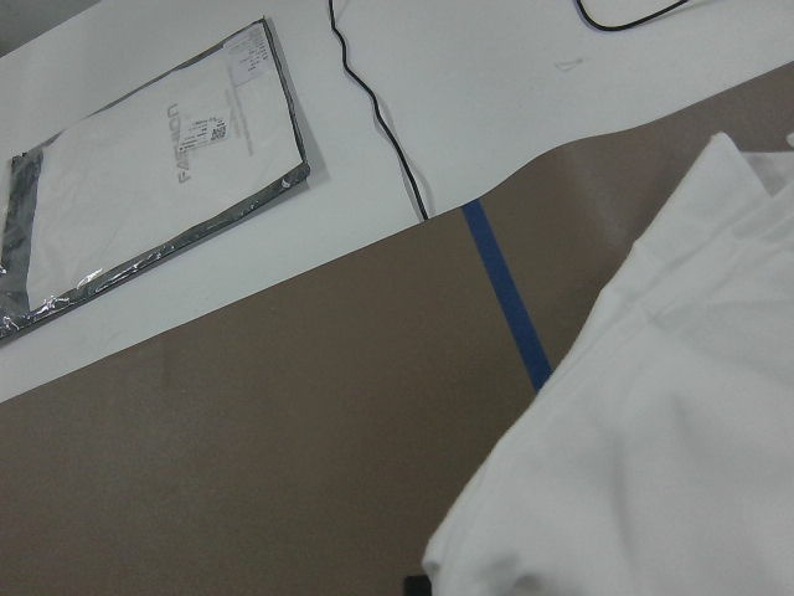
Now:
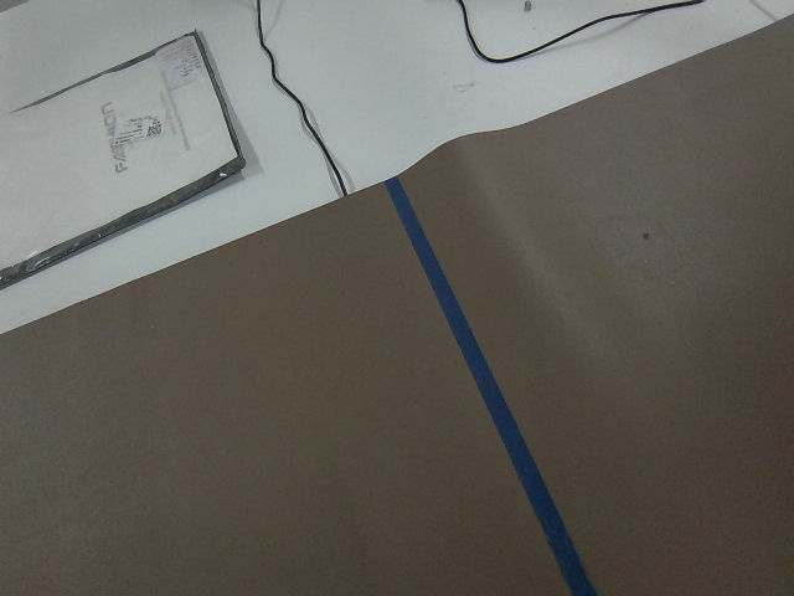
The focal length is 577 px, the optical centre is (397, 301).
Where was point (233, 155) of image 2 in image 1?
[298, 161]
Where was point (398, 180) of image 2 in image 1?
[479, 204]
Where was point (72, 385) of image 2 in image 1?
[98, 458]
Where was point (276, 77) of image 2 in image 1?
[347, 65]
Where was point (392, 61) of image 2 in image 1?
[480, 37]
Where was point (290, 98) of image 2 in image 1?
[362, 89]
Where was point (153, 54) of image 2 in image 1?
[220, 46]
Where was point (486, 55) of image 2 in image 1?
[598, 22]
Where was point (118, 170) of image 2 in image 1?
[181, 180]
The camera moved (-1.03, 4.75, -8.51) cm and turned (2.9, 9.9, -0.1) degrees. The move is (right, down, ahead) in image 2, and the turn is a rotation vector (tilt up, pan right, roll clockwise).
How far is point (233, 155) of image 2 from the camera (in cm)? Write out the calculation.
Same point in image 1: (298, 161)
Lens distortion: small
Without the rotation = (298, 161) rotated by (-2.9, -9.9, 0.1) degrees = (193, 186)
Parallax in x = 193 - 233 = -40 px
Pixels from centre = 193 - 397 = -204 px
Depth = (focal length * move right - pixels from centre * move ahead) / parallax = (577 * (-1.03) - (-204) * (-8.51)) / (-40) = (-594.31 - 1736.04) / (-40) = -2330.35 / (-40) = 58.3 cm
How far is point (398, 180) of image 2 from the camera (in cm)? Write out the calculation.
Same point in image 1: (479, 204)
Lens distortion: small
Without the rotation = (479, 204) rotated by (-2.9, -9.9, 0.1) degrees = (379, 235)
Parallax in y = 235 - 180 = 55 px
Pixels from centre = 235 - 301 = -66 px
Depth = (focal length * move down - pixels from centre * move ahead) / parallax = (577 * 4.75 - (-66) * (-8.51)) / 55 = (2740.75 - 561.66) / 55 = 2179.09 / 55 = 39.6 cm
